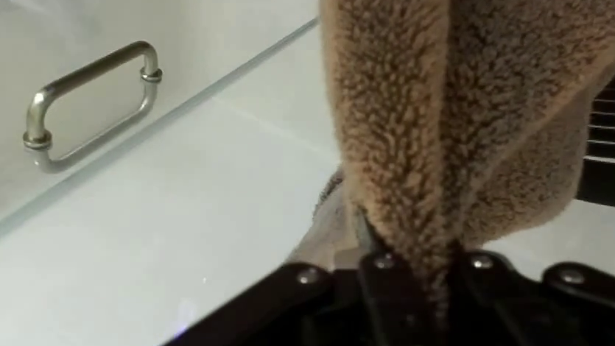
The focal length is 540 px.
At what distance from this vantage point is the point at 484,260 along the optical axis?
129 millimetres

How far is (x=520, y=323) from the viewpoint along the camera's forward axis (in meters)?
0.096

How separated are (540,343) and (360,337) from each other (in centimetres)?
4.3

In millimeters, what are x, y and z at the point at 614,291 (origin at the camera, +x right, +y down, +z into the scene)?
(65, 25, 114)

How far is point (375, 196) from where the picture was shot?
14.4 centimetres

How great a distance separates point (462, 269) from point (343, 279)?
0.092ft

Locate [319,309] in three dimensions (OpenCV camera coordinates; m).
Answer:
(0.003, 0.029, 0.116)

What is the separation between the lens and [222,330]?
0.333ft

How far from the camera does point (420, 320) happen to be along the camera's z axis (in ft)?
0.321

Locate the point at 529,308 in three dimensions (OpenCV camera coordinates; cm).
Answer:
(4.2, 2.6, 10.2)

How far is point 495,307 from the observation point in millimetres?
104

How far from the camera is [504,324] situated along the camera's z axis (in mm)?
98

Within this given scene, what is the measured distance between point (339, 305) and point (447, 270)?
0.103 ft

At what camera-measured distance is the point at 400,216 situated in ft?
0.466

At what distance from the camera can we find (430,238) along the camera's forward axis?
0.144 metres
